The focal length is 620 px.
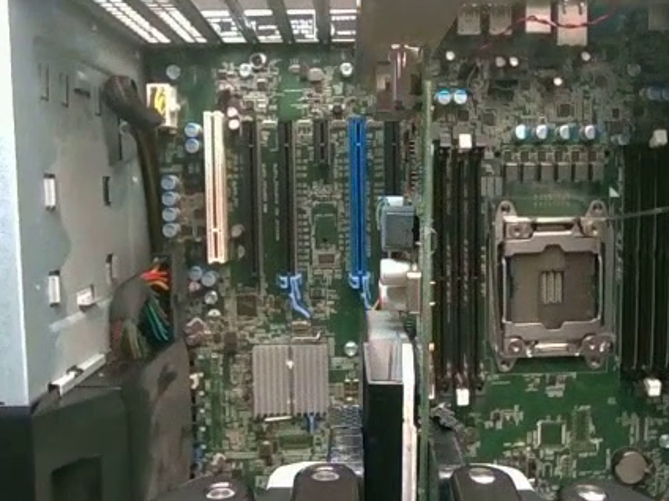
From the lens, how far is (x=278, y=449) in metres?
0.380

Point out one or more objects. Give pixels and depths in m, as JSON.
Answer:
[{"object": "empty processor socket", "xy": [548, 284], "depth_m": 0.367}, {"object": "gpu", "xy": [392, 478], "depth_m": 0.123}, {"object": "motherboard", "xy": [294, 243], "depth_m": 0.363}]

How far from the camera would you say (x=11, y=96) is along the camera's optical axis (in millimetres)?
221

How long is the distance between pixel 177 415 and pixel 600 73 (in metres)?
0.307

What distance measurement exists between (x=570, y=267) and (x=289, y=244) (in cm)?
16.7

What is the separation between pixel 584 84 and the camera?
0.358 meters

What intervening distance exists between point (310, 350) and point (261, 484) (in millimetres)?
89

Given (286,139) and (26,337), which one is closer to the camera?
(26,337)

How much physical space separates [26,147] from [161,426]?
0.145 m

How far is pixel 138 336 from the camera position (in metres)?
0.306

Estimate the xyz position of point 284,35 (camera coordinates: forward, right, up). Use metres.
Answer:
(0.334, -0.027, 0.116)

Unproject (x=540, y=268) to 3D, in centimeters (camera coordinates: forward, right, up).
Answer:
(36.6, 12.3, -1.1)

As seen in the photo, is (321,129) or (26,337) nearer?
(26,337)

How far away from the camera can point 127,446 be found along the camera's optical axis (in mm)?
267

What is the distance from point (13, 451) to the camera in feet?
0.752

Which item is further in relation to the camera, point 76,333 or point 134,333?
point 134,333

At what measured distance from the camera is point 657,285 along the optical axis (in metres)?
0.367

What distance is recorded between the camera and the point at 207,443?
1.248 feet
